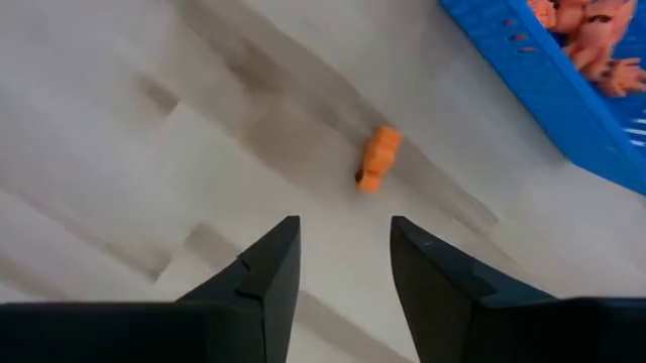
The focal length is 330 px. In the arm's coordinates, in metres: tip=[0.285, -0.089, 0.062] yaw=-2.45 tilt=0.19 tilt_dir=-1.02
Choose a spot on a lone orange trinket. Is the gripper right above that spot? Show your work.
Lone orange trinket: at (375, 159)
Where the gripper would land: (337, 192)
Offset right in the picture ≈ 0.017 m
Offset up in the picture ≈ 0.019 m
Picture right, in the arm's axes = (cos(yaw), sin(yaw)) = (cos(-2.45), sin(-2.45)) = (-0.770, -0.638)
Picture up, in the arm's axes = (-sin(yaw), cos(yaw)) = (0.638, -0.770)
Move = offset right × picture right + offset up × picture up = 0.017 × (-0.770, -0.638) + 0.019 × (0.638, -0.770) = (-0.001, -0.025) m
New position = tip + move = (0.285, -0.089) + (-0.001, -0.025) = (0.284, -0.114) m
Distance to move = √((-0.001)² + (-0.025)²) = 0.025 m
Lined up (within 0.02 m)? 0.025 ≥ 0.02, so no
